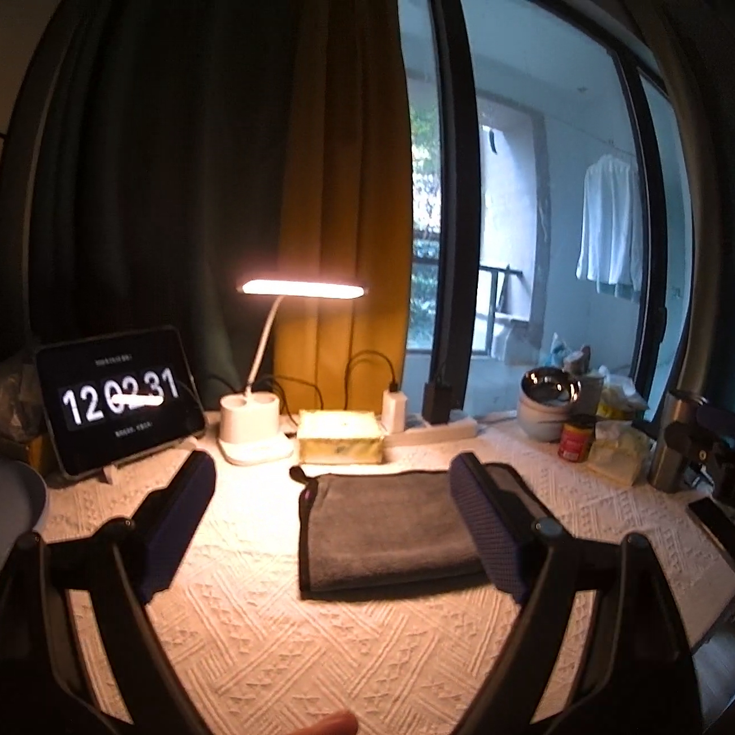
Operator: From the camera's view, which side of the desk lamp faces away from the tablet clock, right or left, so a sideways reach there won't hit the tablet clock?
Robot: right
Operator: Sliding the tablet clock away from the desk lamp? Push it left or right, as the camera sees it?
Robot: left
